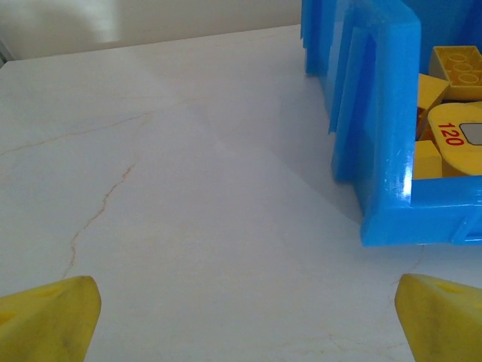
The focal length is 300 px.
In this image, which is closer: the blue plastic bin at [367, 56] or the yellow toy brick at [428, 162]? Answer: The blue plastic bin is closer.
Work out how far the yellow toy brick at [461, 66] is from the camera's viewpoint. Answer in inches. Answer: Roughly 9.1 in.
